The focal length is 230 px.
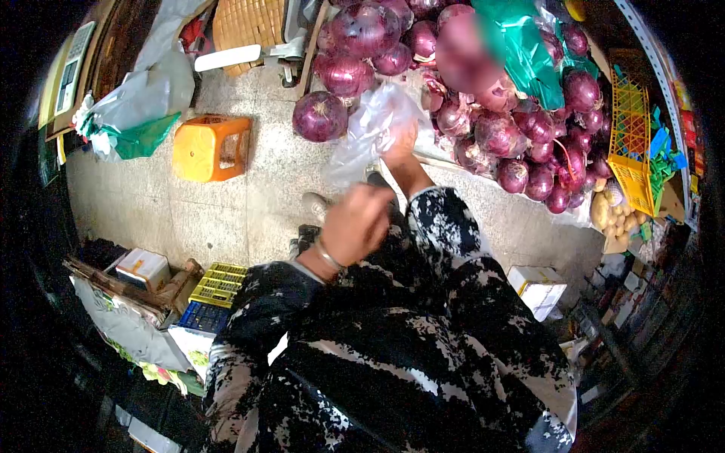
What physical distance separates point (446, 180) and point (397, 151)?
3.008 feet

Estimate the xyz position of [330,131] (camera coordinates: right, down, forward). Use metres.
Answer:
(-0.057, -0.178, 0.364)

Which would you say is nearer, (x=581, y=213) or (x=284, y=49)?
(x=284, y=49)

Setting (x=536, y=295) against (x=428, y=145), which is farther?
(x=536, y=295)

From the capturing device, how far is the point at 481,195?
123.5cm

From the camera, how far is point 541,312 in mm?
1453

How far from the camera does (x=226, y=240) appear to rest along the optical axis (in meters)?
1.267

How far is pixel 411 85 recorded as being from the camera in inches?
15.22

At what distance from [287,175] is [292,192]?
93 mm

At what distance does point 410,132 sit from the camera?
38.1cm

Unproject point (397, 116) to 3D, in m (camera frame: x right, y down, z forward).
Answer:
(0.053, -0.191, 0.331)

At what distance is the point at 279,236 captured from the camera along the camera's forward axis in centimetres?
126.0

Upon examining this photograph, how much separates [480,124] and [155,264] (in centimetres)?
208.2

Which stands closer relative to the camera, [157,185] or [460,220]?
[460,220]

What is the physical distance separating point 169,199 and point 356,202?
150.5cm

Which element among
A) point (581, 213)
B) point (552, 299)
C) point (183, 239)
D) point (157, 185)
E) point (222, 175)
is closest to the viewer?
point (581, 213)

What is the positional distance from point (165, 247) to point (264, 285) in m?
1.627

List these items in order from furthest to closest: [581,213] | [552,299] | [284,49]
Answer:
[552,299], [581,213], [284,49]

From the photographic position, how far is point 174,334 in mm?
783

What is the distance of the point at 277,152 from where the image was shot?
1051mm

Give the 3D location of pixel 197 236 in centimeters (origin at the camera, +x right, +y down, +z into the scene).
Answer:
(-108.5, -0.1, 123.9)

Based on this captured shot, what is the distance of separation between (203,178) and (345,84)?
0.798 meters

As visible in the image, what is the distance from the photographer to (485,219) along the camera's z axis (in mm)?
1320
